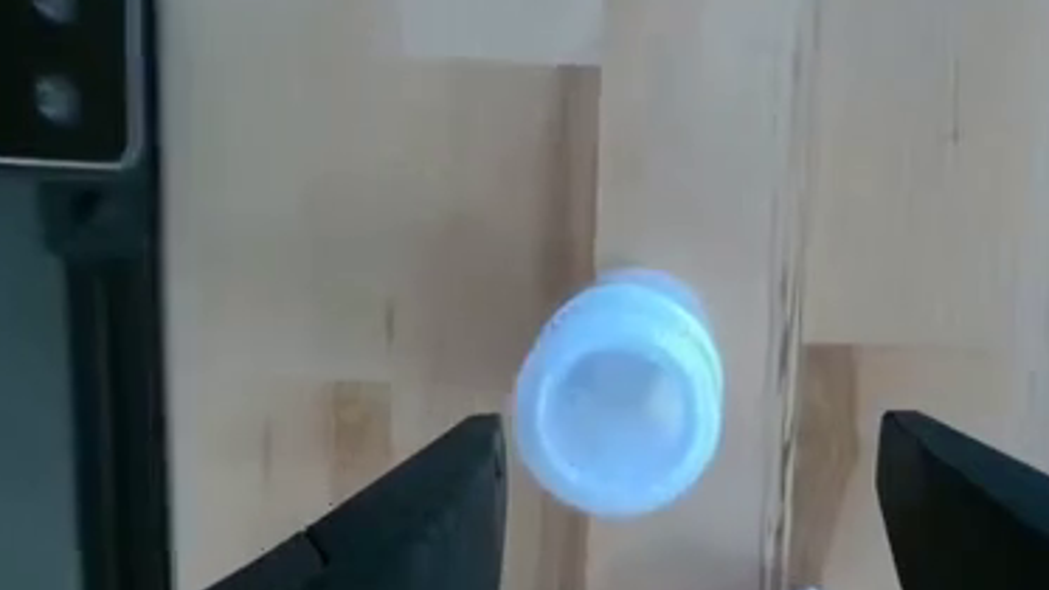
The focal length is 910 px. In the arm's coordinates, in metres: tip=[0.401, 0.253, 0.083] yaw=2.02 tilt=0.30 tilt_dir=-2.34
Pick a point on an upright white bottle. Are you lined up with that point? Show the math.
Upright white bottle: pixel (617, 394)
Spot straight below the gripper: (708, 411)
Error right in the picture ≈ -0.013 m
Error up in the picture ≈ 0.002 m
Picture right, in the arm's axes = (cos(yaw), sin(yaw)) = (cos(2.02), sin(2.02)) = (-0.434, 0.901)
Picture up, in the arm's axes = (-sin(yaw), cos(yaw)) = (-0.901, -0.434)
Move = error right × picture right + error up × picture up = -0.013 × (-0.434, 0.901) + 0.002 × (-0.901, -0.434) = (0.004, -0.013) m
Target = tip + move = (0.401, 0.253) + (0.004, -0.013) = (0.405, 0.240) m
Distance to move = √(0.004² + (-0.013)²) = 0.014 m
Lined up (within 0.02 m)? 0.014 < 0.02, so yes
